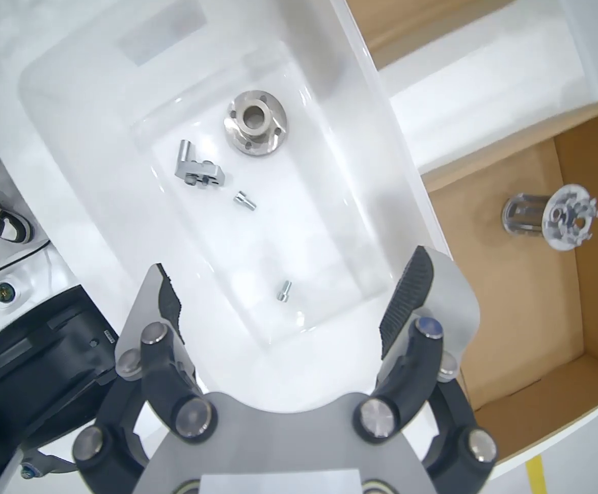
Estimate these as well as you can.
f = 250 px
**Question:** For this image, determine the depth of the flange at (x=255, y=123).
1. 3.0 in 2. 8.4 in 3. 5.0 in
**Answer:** 2

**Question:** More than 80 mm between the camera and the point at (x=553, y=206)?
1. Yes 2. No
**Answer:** 1

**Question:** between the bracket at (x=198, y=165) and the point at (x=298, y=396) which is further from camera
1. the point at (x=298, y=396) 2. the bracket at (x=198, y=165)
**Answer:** 1

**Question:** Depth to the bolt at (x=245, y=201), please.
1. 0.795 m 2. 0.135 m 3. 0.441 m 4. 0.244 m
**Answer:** 4

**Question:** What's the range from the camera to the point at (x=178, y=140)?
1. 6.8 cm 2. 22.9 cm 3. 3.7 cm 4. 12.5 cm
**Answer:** 2

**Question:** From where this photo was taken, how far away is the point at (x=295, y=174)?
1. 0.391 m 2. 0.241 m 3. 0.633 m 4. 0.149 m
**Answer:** 2

